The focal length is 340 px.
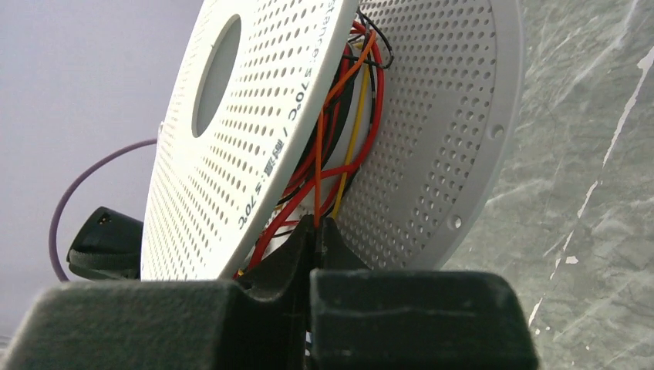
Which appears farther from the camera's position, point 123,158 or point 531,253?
point 123,158

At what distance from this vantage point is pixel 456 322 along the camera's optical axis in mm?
31

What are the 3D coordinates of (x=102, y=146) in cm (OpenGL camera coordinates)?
(-43.2, 7.0, -62.0)

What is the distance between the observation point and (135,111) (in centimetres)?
63.1

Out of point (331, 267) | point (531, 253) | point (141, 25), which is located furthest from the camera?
point (141, 25)

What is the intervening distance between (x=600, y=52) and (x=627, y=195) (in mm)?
141

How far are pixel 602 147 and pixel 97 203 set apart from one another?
75.6 cm

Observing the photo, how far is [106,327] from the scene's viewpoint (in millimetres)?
30

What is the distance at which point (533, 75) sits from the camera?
0.356 meters

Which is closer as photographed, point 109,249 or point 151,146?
point 109,249

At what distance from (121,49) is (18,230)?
1.250 ft

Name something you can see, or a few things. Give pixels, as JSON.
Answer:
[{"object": "orange cable", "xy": [318, 165]}, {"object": "flanges", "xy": [232, 154]}]

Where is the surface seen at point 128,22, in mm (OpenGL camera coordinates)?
(-377, 296, -610)

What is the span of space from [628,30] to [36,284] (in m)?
0.937

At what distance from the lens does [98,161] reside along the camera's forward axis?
622 mm

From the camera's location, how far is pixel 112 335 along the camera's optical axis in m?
0.030

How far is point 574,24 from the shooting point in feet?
1.084

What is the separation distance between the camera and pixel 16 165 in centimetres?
58.8
